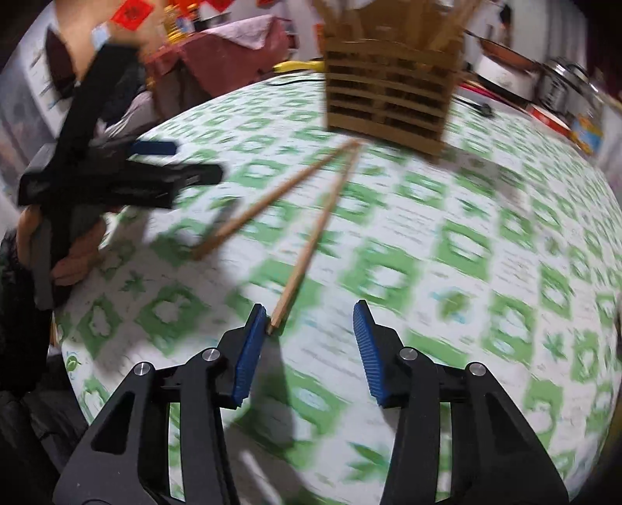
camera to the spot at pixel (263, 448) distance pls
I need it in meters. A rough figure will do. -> 0.08
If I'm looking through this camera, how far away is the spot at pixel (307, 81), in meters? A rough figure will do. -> 0.46
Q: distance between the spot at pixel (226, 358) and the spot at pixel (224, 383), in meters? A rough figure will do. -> 0.01
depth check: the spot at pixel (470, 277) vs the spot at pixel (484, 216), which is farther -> spot at pixel (484, 216)
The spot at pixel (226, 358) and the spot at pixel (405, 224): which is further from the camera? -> spot at pixel (405, 224)
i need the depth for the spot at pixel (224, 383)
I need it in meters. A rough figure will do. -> 0.06
